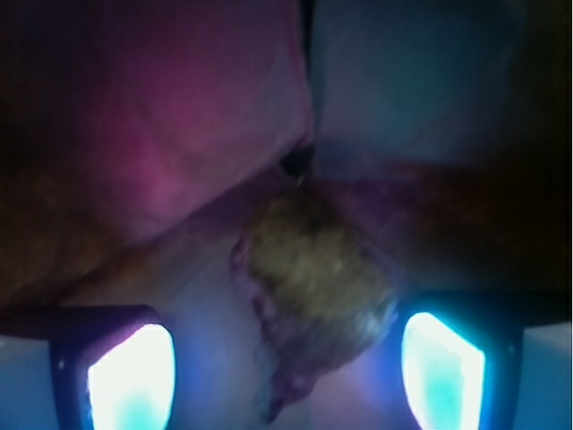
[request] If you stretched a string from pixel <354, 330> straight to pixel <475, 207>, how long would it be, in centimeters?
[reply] 5.3 cm
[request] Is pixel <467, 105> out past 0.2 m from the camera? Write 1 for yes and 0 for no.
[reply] 0
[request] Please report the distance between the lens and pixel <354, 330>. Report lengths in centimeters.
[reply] 7.9 cm
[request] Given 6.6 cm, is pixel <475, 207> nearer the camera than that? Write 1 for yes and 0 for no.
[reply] 0
